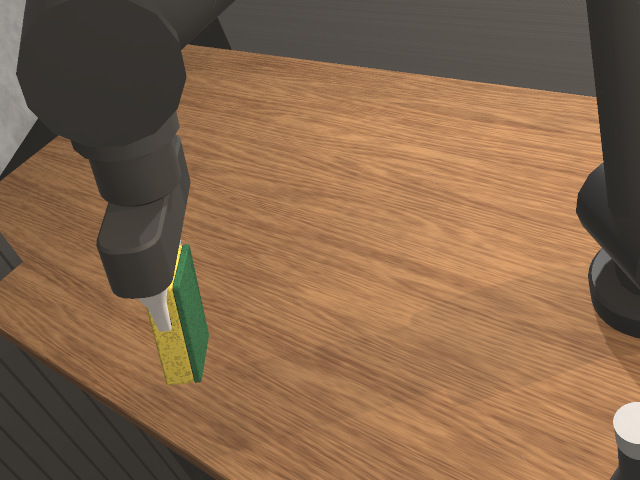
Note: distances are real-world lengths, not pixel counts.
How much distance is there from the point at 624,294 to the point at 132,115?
1.734 feet

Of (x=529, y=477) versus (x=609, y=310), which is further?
(x=609, y=310)

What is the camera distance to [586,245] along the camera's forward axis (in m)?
0.916

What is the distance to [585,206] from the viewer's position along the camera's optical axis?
0.793 metres

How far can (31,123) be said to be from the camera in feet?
12.108

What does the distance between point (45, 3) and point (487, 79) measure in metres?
1.047

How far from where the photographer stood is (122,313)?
1099 mm

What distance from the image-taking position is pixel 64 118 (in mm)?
507

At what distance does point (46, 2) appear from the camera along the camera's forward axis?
477mm

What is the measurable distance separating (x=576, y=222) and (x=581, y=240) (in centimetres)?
3.2

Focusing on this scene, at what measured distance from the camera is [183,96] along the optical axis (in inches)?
60.14

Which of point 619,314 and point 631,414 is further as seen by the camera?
point 619,314

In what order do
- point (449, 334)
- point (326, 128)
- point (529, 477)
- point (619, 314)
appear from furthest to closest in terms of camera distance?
point (326, 128)
point (449, 334)
point (619, 314)
point (529, 477)

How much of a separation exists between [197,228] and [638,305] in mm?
641

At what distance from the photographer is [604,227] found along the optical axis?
2.509ft

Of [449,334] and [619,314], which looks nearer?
[619,314]

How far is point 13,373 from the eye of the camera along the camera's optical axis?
1.314 m

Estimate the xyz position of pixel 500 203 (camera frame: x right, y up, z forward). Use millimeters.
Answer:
(227, 46, 1016)

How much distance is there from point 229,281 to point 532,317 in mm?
408

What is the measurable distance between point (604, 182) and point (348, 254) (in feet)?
1.189

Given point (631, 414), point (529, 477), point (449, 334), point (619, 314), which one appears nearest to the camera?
point (631, 414)

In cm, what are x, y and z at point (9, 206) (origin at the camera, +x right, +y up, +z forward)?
(-55.0, 5.9, 142.9)

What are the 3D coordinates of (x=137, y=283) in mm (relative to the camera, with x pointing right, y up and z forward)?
(-128, -31, 567)
